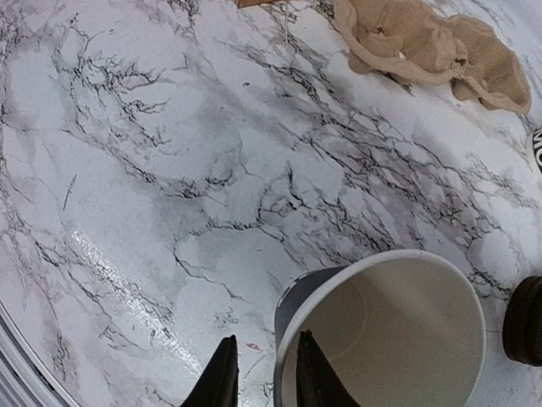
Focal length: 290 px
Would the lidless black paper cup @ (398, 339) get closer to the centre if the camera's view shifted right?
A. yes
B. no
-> A
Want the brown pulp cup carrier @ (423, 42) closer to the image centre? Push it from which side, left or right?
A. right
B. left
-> A
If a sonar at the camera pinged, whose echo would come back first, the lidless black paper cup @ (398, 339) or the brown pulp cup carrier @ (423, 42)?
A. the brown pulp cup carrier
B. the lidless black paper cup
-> B
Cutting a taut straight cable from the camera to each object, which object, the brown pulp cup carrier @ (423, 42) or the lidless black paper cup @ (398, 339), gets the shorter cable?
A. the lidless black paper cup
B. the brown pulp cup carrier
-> A
